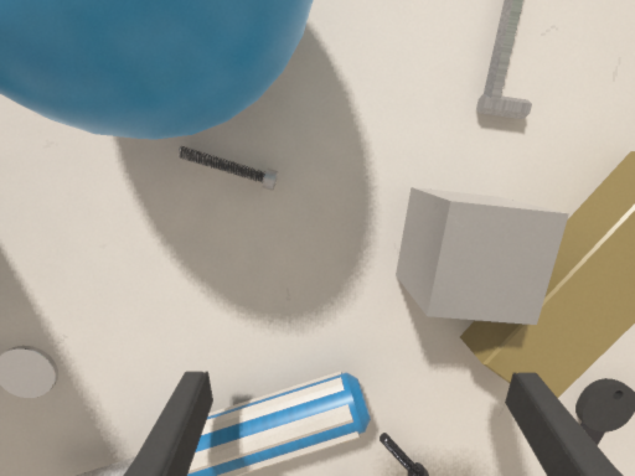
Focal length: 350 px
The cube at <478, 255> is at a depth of 8.8 centimetres.
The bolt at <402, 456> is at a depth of 13.4 centimetres.
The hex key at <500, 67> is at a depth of 10.1 centimetres.
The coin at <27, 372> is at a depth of 12.0 centimetres.
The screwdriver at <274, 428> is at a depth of 11.2 centimetres.
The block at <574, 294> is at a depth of 10.7 centimetres.
